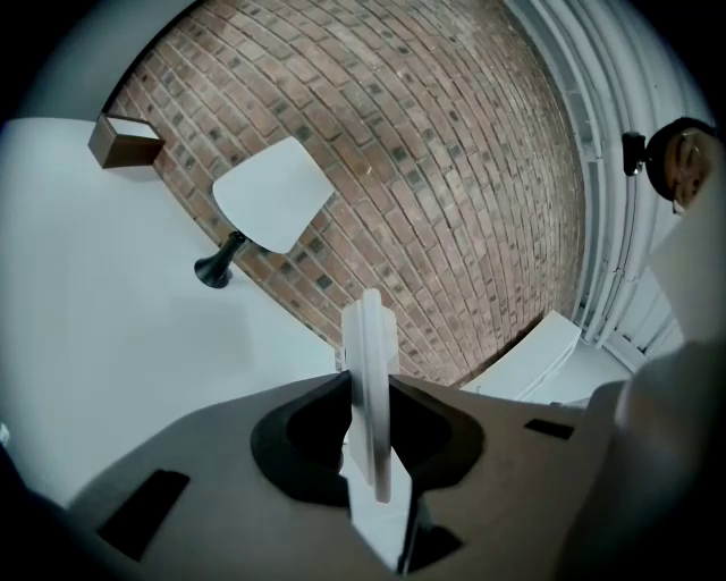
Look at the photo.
Where along the depth axis is pixel (218,271), counting from the camera, in cm? Format: JSON
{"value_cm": 33.4}
Find the distance between pixel (373,186) and the camera. [cm] Format: JSON
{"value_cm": 43.6}
What distance separates pixel (425,218) from pixel (357,148), in cm? Format: JSON
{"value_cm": 28.8}
Which object has the greater depth, pixel (289,334) or pixel (357,148)? Format: JSON
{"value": "pixel (289,334)"}
Depth to pixel (380,205), please. [cm] Format: JSON
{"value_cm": 46.3}
What depth would a depth sensor at the camera report for pixel (425,218), in cm? Format: JSON
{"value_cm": 50.0}
Give me the depth of pixel (484,156). [cm] Format: JSON
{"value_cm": 42.2}
